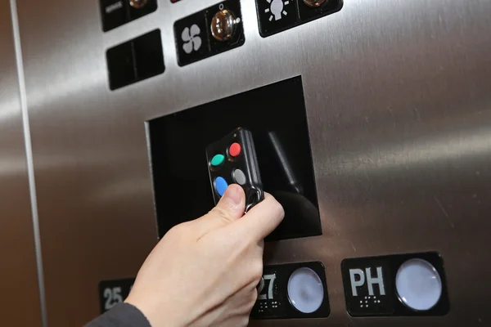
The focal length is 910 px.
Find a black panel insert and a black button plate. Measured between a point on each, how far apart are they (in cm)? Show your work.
Black panel insert: pixel (271, 152), depth ≈ 67.4 cm
Black button plate: pixel (385, 285), depth ≈ 61.5 cm
Offset across the image ≈ 11.9 cm
Depth offset = 67.4 - 61.5 = 5.9 cm
Total distance = sqrt(offset across the image^2 + depth offset^2) = sqrt(11.9^2 + 5.9^2) = 13.3 cm
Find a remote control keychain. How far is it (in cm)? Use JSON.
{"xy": [235, 167], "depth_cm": 66.5}
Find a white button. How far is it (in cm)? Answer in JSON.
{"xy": [418, 284], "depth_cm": 60.5}
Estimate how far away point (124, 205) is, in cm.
75.8
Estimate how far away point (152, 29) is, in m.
0.74
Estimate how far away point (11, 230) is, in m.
0.83
